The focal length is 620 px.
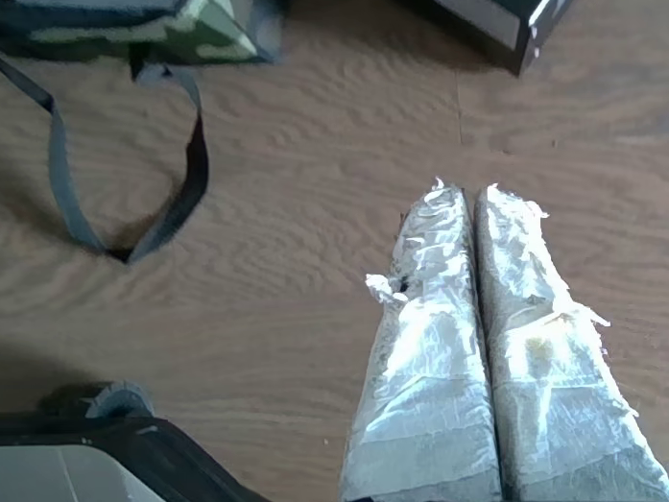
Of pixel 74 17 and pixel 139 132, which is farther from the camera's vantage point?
pixel 139 132

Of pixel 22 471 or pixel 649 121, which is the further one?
pixel 649 121

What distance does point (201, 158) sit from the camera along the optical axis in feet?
2.016

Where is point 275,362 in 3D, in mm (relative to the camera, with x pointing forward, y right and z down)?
(619, -56, 110)

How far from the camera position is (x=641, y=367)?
0.545m

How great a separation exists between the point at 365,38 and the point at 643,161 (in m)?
0.300

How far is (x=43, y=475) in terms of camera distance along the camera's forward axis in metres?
0.393

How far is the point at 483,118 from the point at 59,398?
466 mm

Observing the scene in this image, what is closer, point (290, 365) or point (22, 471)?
point (22, 471)

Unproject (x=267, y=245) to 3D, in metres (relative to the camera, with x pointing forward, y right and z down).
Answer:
(0.629, -0.066, -0.005)

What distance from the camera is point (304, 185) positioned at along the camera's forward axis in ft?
2.051

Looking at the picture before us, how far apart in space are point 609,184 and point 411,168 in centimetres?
19.2

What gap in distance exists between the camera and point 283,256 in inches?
24.60

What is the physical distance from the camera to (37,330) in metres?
0.672

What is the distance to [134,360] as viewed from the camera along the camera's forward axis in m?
0.649

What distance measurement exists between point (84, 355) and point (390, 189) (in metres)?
0.351

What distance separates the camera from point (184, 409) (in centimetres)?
63.5

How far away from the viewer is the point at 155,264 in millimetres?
652

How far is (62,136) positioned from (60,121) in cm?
1.7

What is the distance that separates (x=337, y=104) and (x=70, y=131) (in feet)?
0.932

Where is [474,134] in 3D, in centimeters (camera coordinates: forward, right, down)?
(59.3, 13.7, -11.4)
